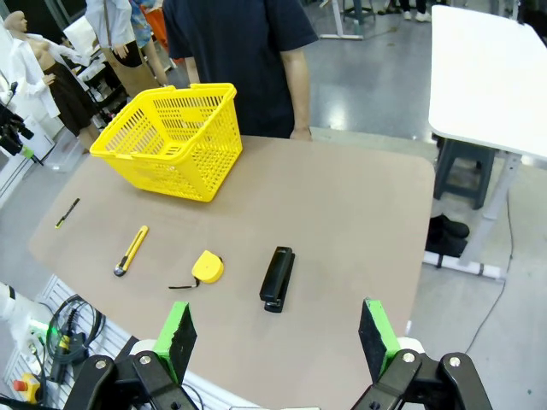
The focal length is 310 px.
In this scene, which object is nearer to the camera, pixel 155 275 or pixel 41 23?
pixel 155 275

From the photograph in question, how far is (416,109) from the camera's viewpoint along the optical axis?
2.104m

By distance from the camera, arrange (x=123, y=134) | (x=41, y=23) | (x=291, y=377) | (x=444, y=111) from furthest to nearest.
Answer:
(x=41, y=23)
(x=123, y=134)
(x=444, y=111)
(x=291, y=377)

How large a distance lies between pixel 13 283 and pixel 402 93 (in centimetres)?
384.0

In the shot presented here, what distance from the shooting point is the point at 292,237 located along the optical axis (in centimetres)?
62.2

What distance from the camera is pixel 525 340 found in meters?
1.028

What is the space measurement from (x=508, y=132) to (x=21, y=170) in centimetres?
487.7

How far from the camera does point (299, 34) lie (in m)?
0.740

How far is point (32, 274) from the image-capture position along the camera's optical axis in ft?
6.856

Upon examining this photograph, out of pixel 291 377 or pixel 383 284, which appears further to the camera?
pixel 383 284

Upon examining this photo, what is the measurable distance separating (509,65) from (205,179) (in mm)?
1138

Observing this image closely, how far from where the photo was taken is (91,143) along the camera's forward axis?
222.7 centimetres

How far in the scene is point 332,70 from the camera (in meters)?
2.662

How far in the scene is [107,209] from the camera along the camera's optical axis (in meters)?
0.835

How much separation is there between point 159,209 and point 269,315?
41.9 centimetres

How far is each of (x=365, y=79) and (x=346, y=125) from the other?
0.653 metres

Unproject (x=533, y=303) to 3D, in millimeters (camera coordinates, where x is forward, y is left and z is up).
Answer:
(1104, -1284, -443)

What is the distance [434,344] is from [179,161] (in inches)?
50.88

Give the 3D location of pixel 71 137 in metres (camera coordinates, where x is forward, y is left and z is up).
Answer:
(3.160, 2.477, 0.941)

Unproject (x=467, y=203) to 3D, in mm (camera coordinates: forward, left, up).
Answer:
(1536, -1103, 59)

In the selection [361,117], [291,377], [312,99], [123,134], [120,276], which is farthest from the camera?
[312,99]

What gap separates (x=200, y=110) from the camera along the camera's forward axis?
0.769 metres

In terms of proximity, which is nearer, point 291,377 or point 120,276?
point 291,377
